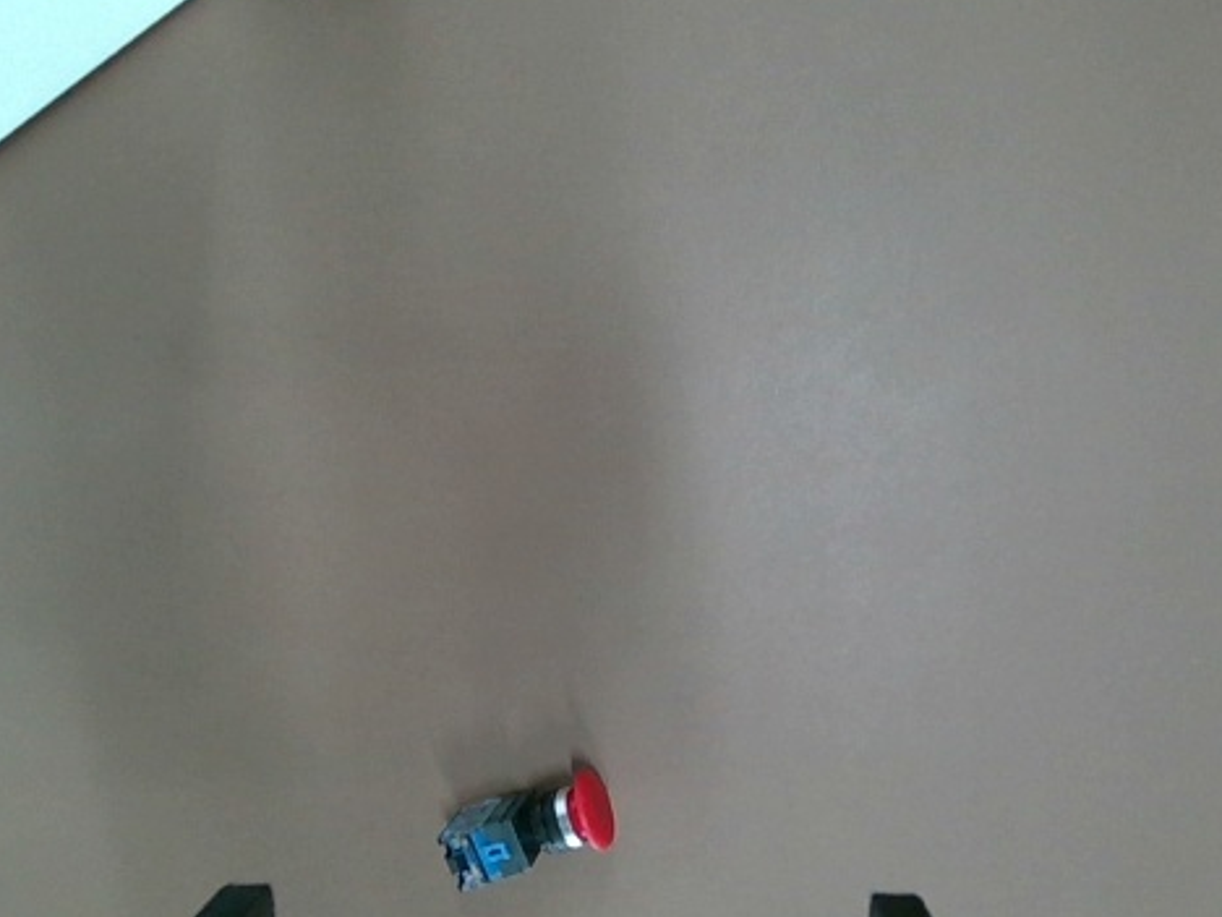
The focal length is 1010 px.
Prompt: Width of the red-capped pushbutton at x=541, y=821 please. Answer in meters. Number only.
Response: 0.035

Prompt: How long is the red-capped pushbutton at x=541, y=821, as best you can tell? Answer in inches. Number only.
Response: 3.3

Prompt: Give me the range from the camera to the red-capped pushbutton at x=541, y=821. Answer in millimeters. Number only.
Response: 479

